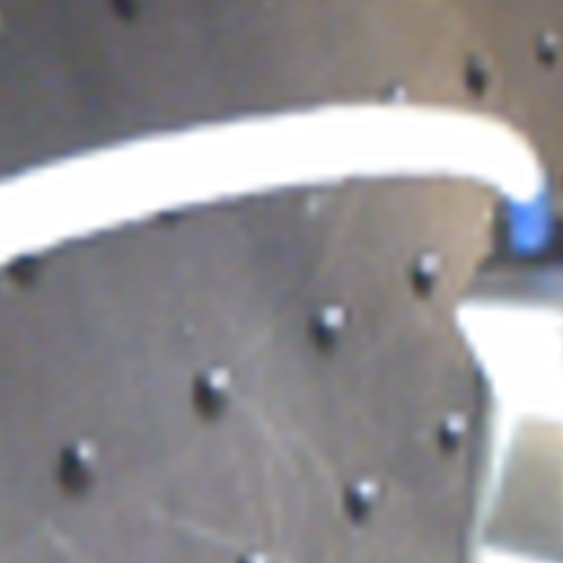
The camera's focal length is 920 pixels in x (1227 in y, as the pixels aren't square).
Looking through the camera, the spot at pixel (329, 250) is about 6 inches away.
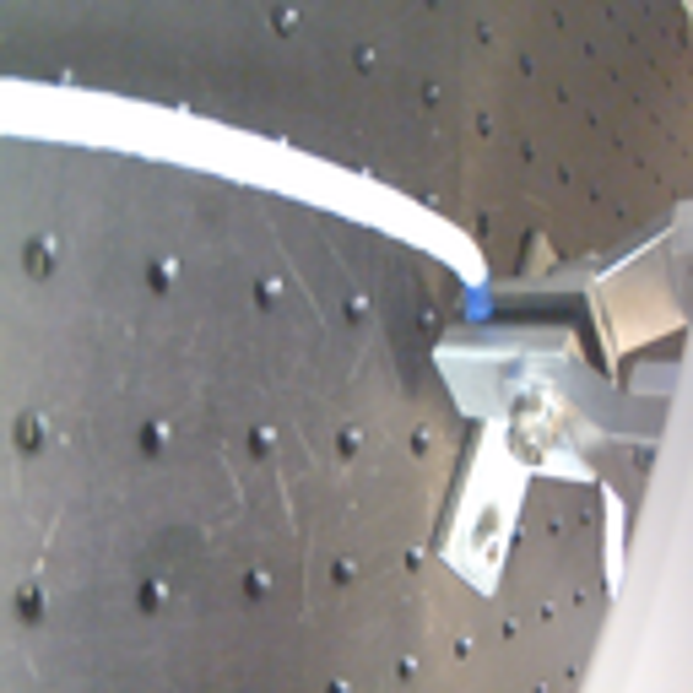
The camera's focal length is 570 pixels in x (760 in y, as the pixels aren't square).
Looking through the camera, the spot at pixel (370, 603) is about 6 inches away.
